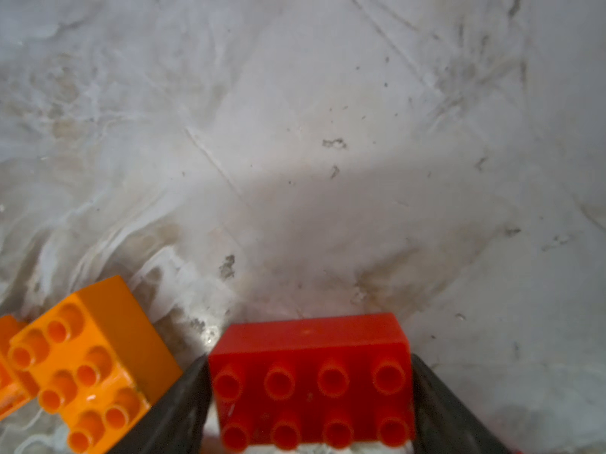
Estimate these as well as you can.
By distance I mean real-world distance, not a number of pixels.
1. I want to know how far point (288, 31) is from point (179, 24).
39 millimetres.
2. Which one is closer up, point (272, 55) or point (149, 414)?
Point (149, 414).
3. Estimate how far point (149, 414) lies from point (440, 89) in the physical scene.
126 millimetres.
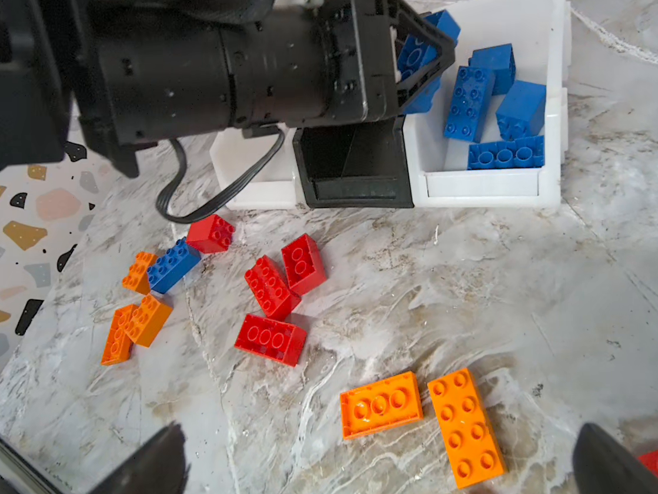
4. I want to know how far point (175, 309) is from point (44, 311).
293 millimetres.
5. Which one is closer up, point (271, 344) or point (585, 213)?
Point (585, 213).
6. Estimate how far point (585, 213) lies from point (146, 74) in the physical scene.
306 millimetres.
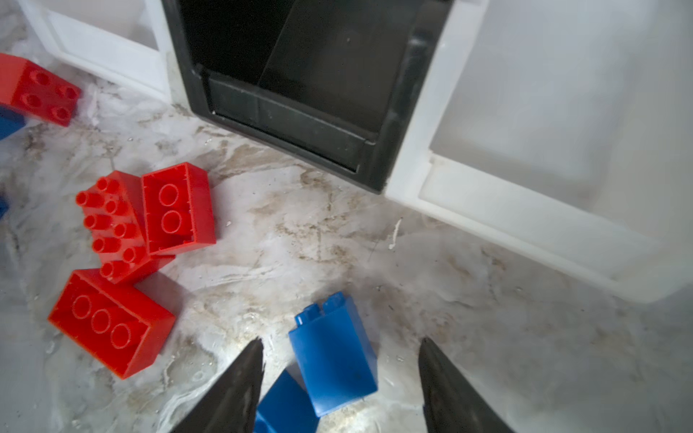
7. I want to know how far point (473, 304) is from point (304, 280).
100 millimetres.
8. Which one is closer up, point (135, 157) or point (473, 304)?
Point (473, 304).
9. Estimate how far point (148, 154) lies from point (488, 139) in the physical scene.
235 millimetres.
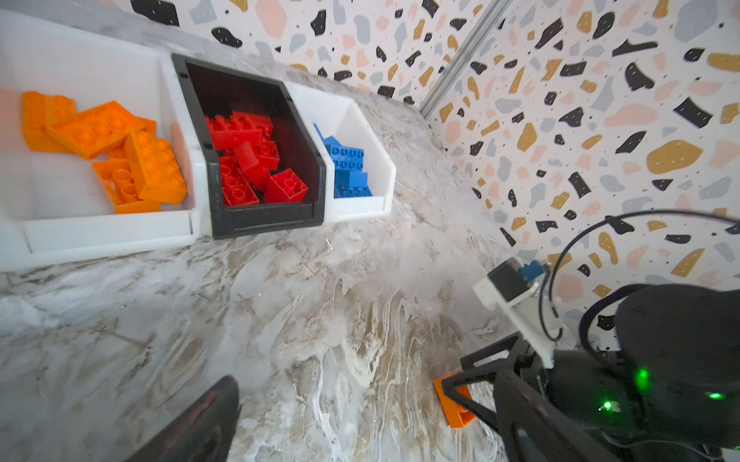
10. I want to know how far point (301, 149) is from point (166, 138).
144 millimetres.
11. Which one is closer up, point (301, 149) or point (113, 400)?
Point (113, 400).
12. Estimate how far point (235, 422) lies from point (355, 162) in the physical scene.
346 millimetres.
